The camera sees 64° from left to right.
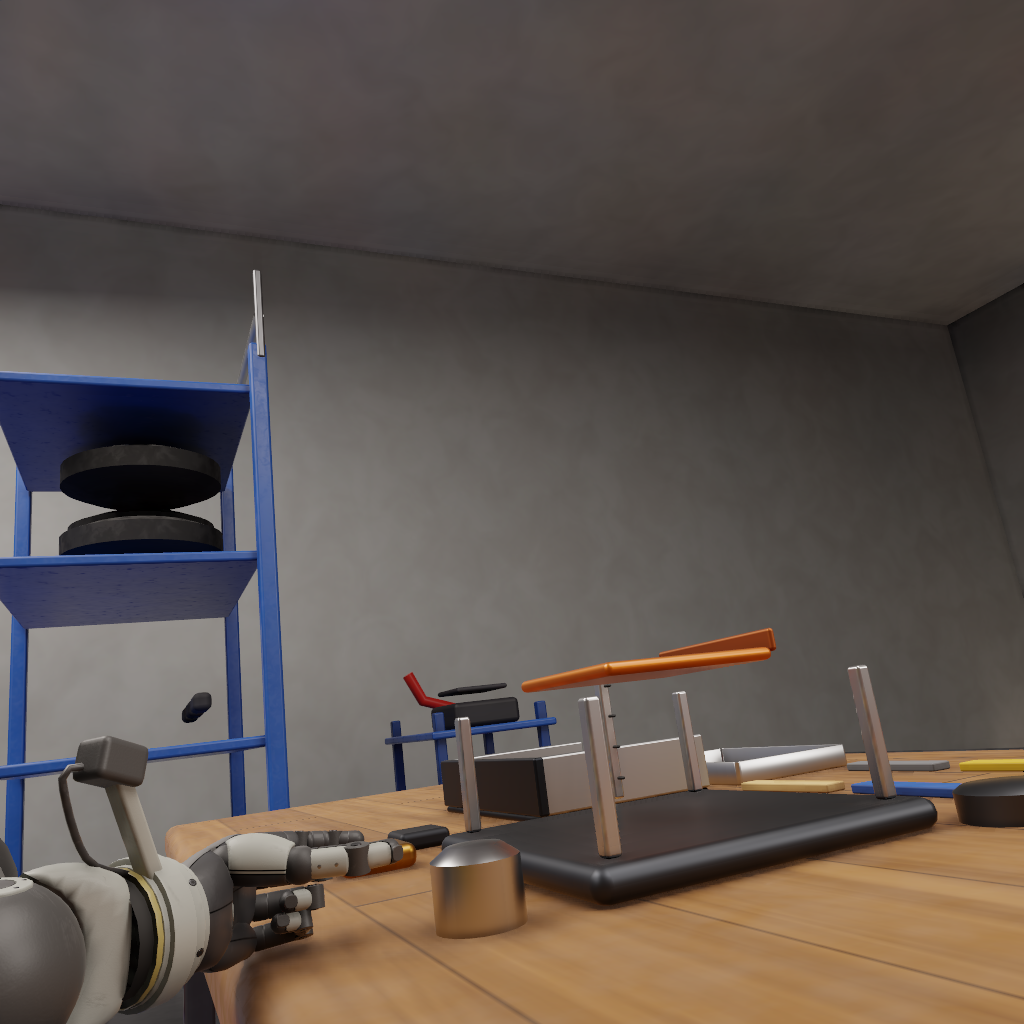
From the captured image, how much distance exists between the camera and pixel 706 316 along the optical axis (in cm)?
728.2

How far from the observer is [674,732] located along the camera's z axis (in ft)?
19.605

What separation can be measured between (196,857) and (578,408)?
6.145 m

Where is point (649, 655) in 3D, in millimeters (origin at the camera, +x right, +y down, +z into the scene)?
(1021, 1066, 6072)

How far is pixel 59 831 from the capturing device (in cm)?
432.0

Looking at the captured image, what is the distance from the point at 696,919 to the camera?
16.29 inches

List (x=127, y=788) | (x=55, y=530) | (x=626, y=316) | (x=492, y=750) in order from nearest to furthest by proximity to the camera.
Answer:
(x=127, y=788) → (x=492, y=750) → (x=55, y=530) → (x=626, y=316)

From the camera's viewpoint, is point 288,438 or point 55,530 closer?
point 55,530

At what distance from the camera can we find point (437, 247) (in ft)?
20.106

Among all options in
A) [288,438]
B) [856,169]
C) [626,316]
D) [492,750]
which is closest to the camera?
[492,750]

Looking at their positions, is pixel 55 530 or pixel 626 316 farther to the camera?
pixel 626 316

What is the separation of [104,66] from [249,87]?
71.0 centimetres

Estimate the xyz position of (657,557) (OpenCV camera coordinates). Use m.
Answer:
(1.129, 0.353, 6.346)

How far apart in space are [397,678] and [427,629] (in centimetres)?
38.1

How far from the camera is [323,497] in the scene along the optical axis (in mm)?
5405

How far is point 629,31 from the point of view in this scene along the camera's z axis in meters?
4.392

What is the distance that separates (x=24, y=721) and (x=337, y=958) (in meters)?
3.505

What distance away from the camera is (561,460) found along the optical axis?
623.9 cm

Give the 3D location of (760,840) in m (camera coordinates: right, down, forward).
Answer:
(0.155, 0.204, 0.509)

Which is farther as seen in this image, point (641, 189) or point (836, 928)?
point (641, 189)

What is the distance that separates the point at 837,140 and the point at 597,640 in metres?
3.792

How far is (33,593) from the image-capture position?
2792mm

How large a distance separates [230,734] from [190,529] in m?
1.221
